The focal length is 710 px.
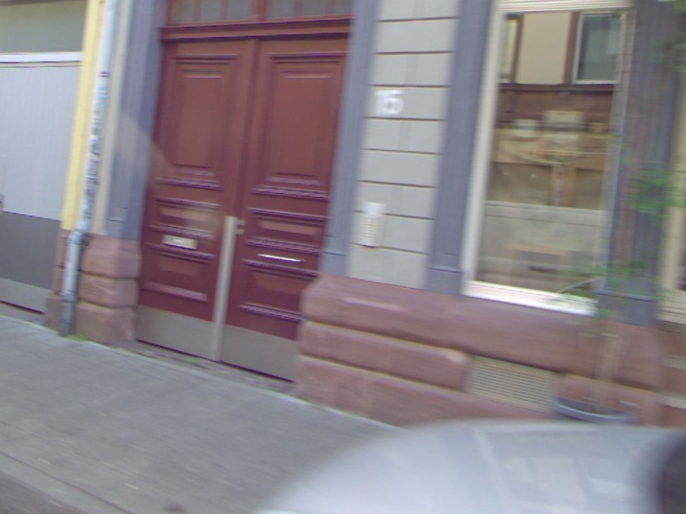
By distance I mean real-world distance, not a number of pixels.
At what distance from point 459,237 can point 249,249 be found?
6.67ft

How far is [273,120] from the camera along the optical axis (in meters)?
6.33

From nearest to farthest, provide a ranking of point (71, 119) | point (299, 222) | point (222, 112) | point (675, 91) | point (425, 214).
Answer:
point (675, 91)
point (425, 214)
point (299, 222)
point (222, 112)
point (71, 119)

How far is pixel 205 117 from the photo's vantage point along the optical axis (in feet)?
21.9

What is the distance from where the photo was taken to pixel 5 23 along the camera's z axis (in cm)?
805

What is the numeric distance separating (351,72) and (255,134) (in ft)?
3.82

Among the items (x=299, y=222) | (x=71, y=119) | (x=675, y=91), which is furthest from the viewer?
(x=71, y=119)

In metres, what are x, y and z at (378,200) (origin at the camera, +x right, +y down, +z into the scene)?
(0.27, -0.43, 5.54)

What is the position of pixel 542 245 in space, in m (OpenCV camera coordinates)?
(1.49, -0.09, 5.47)

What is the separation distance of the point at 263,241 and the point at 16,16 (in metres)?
4.44

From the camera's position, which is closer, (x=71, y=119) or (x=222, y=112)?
(x=222, y=112)

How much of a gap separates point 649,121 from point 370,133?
1968 mm

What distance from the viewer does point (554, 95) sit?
9.81 m

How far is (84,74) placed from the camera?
710 cm

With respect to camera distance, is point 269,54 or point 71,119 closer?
point 269,54

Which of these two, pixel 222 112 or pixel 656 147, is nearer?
pixel 656 147

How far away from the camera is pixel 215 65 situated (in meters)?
6.61

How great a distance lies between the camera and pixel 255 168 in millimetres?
6345

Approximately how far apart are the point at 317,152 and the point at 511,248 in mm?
1840

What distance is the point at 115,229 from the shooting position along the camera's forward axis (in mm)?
6784

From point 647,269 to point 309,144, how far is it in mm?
2840

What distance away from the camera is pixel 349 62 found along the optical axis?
19.6 feet

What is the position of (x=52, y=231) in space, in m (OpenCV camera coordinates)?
(-3.22, -0.26, 7.57)
